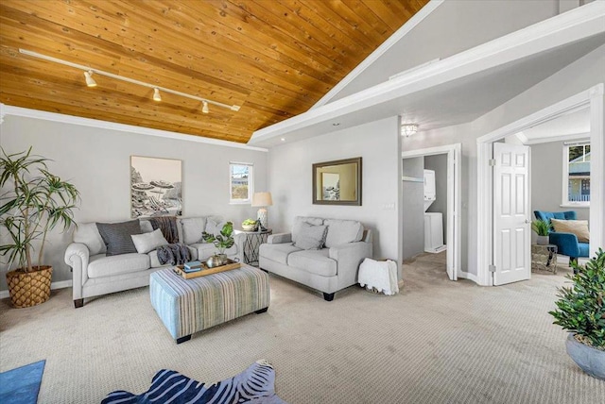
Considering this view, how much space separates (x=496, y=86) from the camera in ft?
9.16

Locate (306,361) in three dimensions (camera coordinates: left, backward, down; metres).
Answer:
(-0.03, -2.10, 1.25)

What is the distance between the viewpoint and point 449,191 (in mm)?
4328

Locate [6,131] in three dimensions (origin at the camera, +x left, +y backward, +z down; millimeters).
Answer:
(3856, -3482, -916)

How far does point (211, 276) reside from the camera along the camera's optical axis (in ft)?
9.15

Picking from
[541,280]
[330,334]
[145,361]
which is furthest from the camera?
[541,280]

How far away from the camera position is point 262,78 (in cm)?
384

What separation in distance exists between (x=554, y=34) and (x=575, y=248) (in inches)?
162

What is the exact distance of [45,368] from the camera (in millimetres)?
2006

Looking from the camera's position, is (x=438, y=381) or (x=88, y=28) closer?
(x=438, y=381)

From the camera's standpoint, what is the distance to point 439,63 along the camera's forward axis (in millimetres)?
2635

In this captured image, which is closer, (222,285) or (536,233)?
(222,285)

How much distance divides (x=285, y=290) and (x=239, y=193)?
2742 mm

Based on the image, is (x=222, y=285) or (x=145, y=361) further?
(x=222, y=285)

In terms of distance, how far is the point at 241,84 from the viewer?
390 cm

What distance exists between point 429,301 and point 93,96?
16.7 ft

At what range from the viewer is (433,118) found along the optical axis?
12.7ft

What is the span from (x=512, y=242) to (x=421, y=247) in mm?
2105

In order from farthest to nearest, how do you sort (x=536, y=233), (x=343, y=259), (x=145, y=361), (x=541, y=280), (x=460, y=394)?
(x=536, y=233) → (x=541, y=280) → (x=343, y=259) → (x=145, y=361) → (x=460, y=394)

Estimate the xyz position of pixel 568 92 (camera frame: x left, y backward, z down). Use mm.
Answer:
(-2359, -2373, -976)

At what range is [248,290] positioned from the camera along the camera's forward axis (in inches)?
109

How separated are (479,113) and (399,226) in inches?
75.6

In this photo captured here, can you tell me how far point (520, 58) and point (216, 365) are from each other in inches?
137
